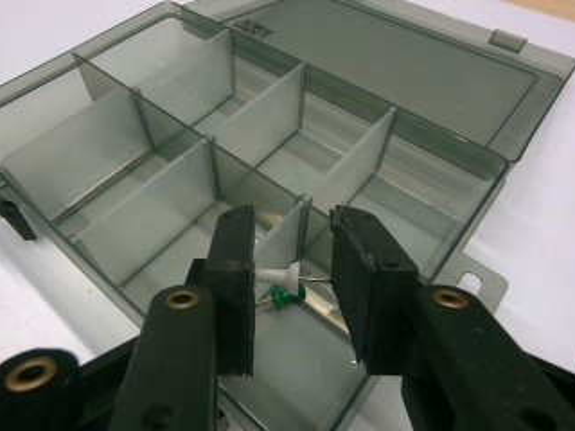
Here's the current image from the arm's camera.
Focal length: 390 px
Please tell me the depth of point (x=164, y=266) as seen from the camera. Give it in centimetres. ~16.4 centimetres
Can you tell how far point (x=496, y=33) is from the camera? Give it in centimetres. ~25.7 centimetres
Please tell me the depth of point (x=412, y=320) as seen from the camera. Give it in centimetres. ~6.9 centimetres
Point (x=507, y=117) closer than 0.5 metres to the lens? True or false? true
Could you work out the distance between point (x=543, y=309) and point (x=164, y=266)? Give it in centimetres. ~15.6 centimetres
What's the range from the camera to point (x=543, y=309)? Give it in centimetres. ~16.3 centimetres
